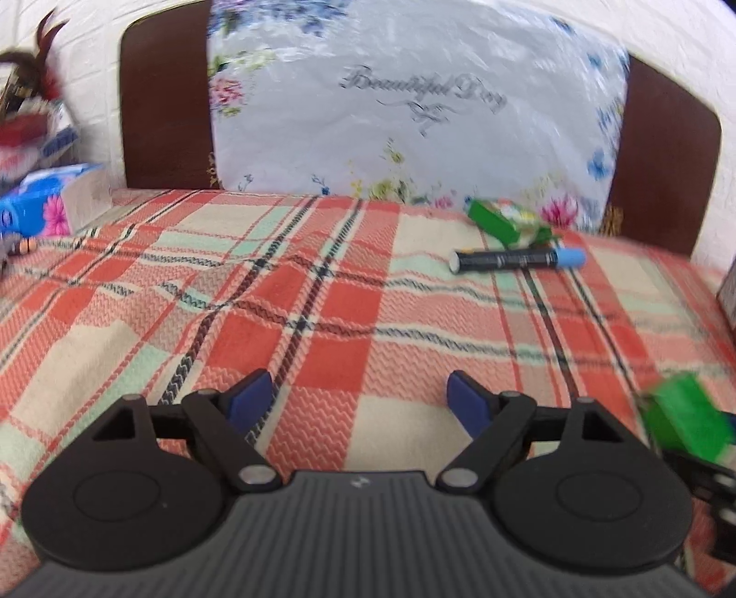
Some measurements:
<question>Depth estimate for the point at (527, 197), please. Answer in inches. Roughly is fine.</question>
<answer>The depth is 13 in.</answer>
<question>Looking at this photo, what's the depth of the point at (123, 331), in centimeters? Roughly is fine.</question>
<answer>It's 15 cm away.</answer>
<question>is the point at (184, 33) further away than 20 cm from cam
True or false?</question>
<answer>True</answer>
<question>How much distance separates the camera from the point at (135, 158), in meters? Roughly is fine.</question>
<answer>0.36 m or so.</answer>
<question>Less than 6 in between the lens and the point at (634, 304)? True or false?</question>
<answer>False</answer>
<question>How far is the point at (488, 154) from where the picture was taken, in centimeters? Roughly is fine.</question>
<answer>31 cm, roughly.</answer>
